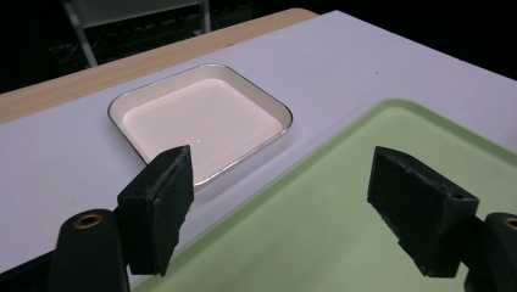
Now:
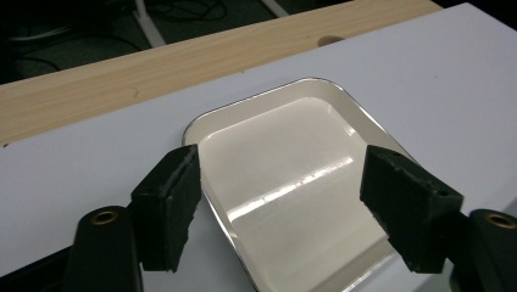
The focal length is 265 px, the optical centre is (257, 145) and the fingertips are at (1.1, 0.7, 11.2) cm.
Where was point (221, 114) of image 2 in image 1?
[137, 94]
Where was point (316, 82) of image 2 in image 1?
[213, 66]
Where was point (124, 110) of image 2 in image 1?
[65, 105]
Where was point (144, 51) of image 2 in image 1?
[83, 71]
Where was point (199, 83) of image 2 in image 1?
[125, 83]
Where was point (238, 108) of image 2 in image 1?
[151, 89]
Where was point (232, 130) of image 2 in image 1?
[148, 107]
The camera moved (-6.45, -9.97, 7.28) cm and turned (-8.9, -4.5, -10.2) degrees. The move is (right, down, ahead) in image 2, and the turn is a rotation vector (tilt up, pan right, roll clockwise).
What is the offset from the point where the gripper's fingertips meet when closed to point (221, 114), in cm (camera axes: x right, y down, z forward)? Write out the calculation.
Match in image 1: (137, 94)
Lens distortion: small
Corrected for the turn = (137, 94) rotated by (8.9, 4.5, 10.2) degrees = (171, 33)
Parallax in y = 33 - 114 = -81 px
Pixels from centre = 33 - 145 = -112 px
Depth = (focal length * move down - pixels from centre * move ahead) / parallax = (265 * (-9.97) - (-112) * 7.28) / (-81) = (-2642.05 - (-815.36)) / (-81) = -1826.69 / (-81) = 22.6 cm
Right of the camera = (x - centre x) * depth / focal length = (221 - 257) * 22.6 / 265 = -3.1 cm
Down from the camera = (y - centre y) * depth / focal length = (114 - 145) * 22.6 / 265 = -2.6 cm
Offset = (right, down, depth) - fingertips = (-3.1, -2.6, 22.6) - (1.1, 0.7, 11.2) = (-4.2, -3.3, 11.4) cm
Between the fingers? no
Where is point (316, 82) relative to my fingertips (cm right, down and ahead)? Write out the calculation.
Match in image 1: (213, 66)
Lens distortion: small
Corrected for the turn = (213, 66) rotated by (8.9, 4.5, 10.2) degrees = (251, 14)
Parallax in y = 14 - 82 = -68 px
Pixels from centre = 14 - 145 = -131 px
Depth = (focal length * move down - pixels from centre * move ahead) / parallax = (265 * (-9.97) - (-131) * 7.28) / (-68) = (-2642.05 - (-953.68)) / (-68) = -1688.37 / (-68) = 24.8 cm
Right of the camera = (x - centre x) * depth / focal length = (316 - 257) * 24.8 / 265 = 5.5 cm
Down from the camera = (y - centre y) * depth / focal length = (82 - 145) * 24.8 / 265 = -5.9 cm
Offset = (right, down, depth) - fingertips = (5.5, -5.9, 24.8) - (1.1, 0.7, 11.2) = (4.4, -6.6, 13.6) cm
Between the fingers? no
